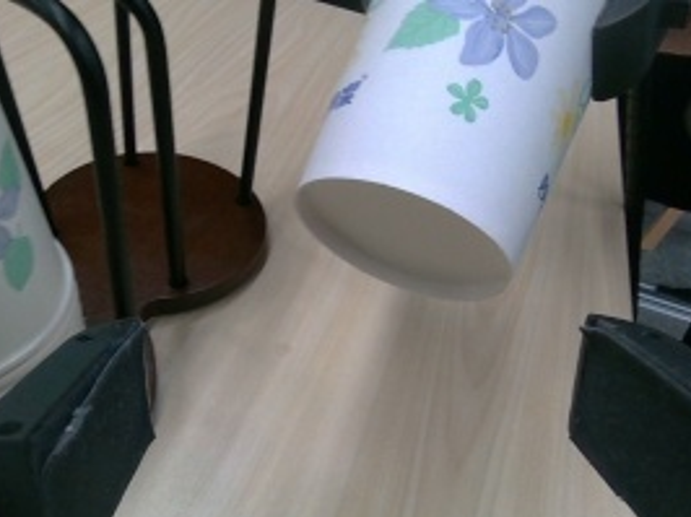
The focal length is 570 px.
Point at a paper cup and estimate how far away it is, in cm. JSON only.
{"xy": [461, 97], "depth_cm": 10.8}
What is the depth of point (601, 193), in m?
0.35
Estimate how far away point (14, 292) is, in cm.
14.1
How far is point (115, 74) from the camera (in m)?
0.38
